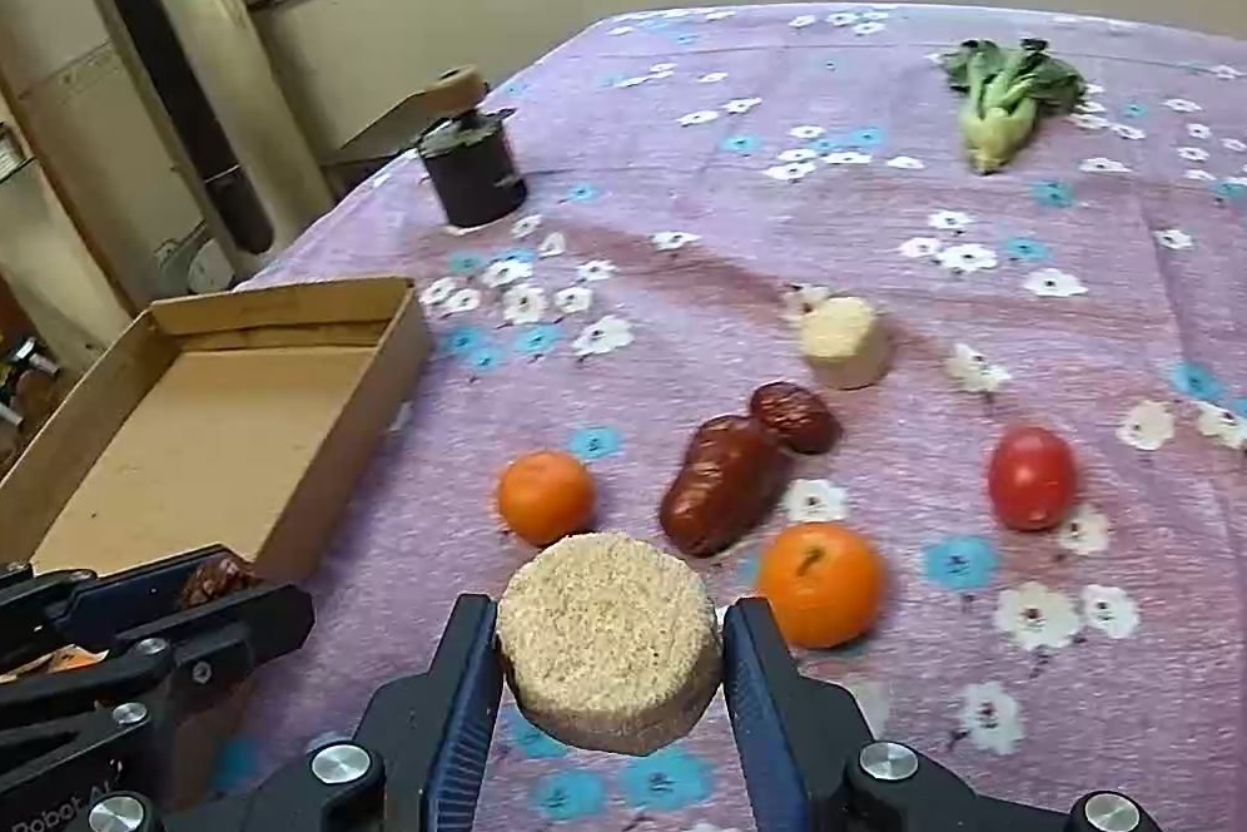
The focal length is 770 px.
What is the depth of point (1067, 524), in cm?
21.2
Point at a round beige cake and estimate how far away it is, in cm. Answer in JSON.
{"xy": [610, 664], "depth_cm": 10.4}
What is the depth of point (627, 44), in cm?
66.8
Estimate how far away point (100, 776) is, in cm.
10.2
